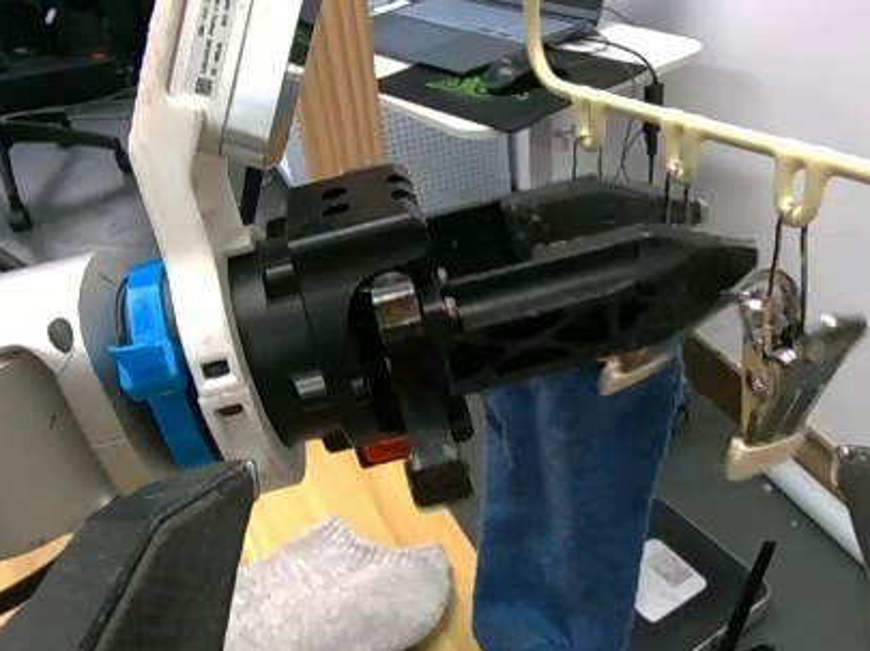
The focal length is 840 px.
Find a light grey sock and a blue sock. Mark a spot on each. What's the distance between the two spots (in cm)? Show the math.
Light grey sock: pixel (336, 600), depth ≈ 36.8 cm
Blue sock: pixel (574, 454), depth ≈ 21.8 cm
Offset in the image plane ≈ 11.5 cm
Depth offset = 36.8 - 21.8 = 15.0 cm
Straight-line distance = √(offset in the image plane² + depth offset²) = √(11.5² + 15.0²) = 18.9 cm
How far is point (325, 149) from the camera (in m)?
0.385
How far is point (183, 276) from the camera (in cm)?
16.3
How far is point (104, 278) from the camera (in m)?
0.175
